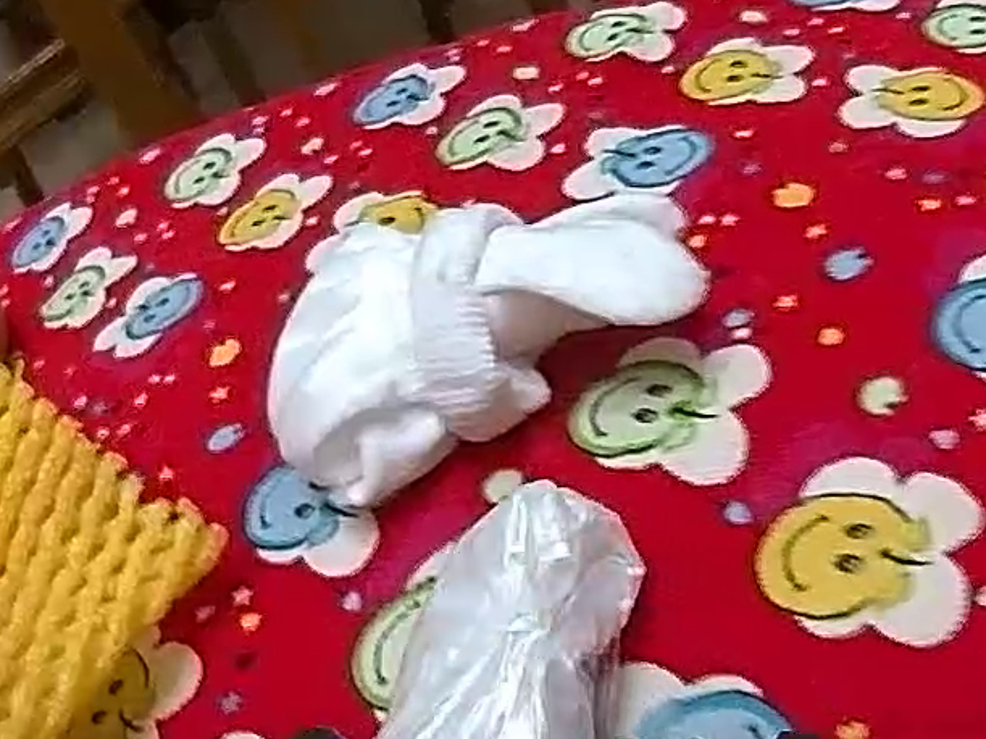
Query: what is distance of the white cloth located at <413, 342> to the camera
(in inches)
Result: 6.8 in
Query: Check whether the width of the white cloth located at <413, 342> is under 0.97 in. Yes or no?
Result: No
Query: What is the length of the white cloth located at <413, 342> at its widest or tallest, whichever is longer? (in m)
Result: 0.087 m
